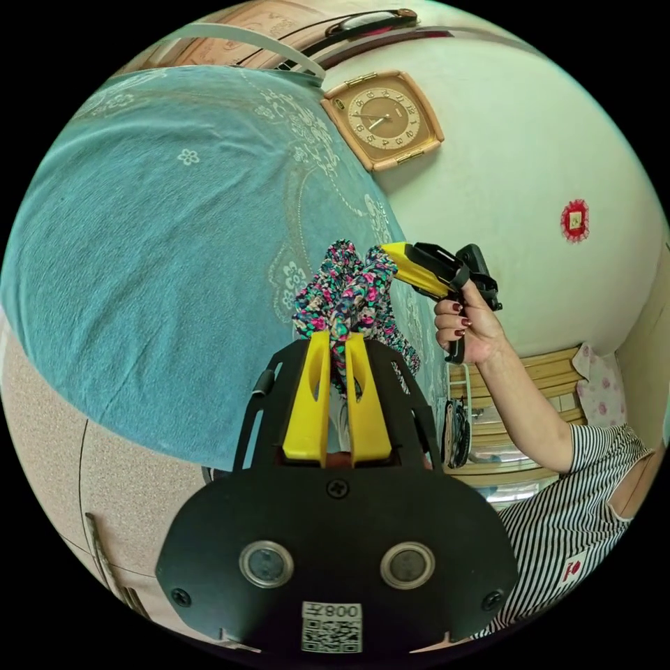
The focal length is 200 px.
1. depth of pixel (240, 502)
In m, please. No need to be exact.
Pixel (240, 502) sits about 0.04 meters away.
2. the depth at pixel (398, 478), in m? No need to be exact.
Roughly 0.05 meters from the viewpoint.
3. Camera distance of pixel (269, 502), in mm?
Depth: 42 millimeters.
